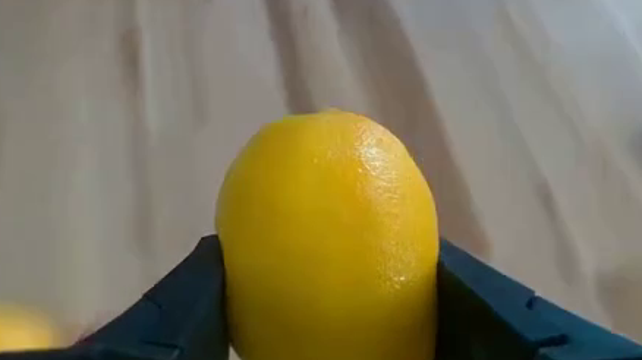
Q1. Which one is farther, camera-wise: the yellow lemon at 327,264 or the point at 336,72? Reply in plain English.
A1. Comparing how far the yellow lemon at 327,264 and the point at 336,72 are from the camera, the farther is the point at 336,72.

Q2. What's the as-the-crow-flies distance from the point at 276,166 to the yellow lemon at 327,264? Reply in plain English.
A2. Measured point to point, the point at 276,166 and the yellow lemon at 327,264 are 0.8in apart.

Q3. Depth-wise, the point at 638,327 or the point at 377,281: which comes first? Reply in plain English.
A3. The nearer to the camera, of the point at 638,327 and the point at 377,281, is the point at 377,281.

